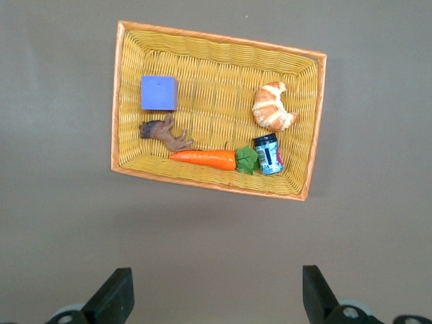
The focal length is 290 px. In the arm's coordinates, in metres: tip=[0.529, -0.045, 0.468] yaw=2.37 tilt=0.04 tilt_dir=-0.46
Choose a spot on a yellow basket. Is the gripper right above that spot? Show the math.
Yellow basket: pixel (214, 183)
Going straight down, the gripper lands at: (238, 167)
Error right in the image ≈ -0.047 m
Error up in the image ≈ -0.028 m
Image right, in the arm's axes = (cos(yaw), sin(yaw)) = (cos(2.37), sin(2.37)) = (-0.717, 0.697)
Image up, in the arm's axes = (-sin(yaw), cos(yaw)) = (-0.697, -0.717)
Move = error right × image right + error up × image up = -0.047 × (-0.717, 0.697) + (-0.028) × (-0.697, -0.717) = (0.053, -0.013) m
New position = tip + move = (0.529, -0.045) + (0.053, -0.013) = (0.582, -0.058) m
Distance to move = √(0.053² + (-0.013)²) = 0.055 m
Lined up (within 0.02 m)? 0.055 ≥ 0.02, so no
